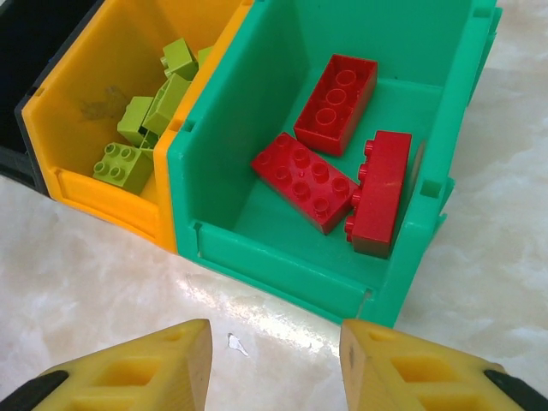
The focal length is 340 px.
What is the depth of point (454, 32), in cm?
18.5
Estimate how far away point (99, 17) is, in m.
0.229
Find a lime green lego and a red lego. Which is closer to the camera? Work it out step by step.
Lime green lego: at (124, 167), depth ≈ 24.5 cm
Red lego: at (326, 124), depth ≈ 20.8 cm
Comparison: 20.8 < 24.5
Closer: red lego
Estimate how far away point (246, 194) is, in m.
0.222
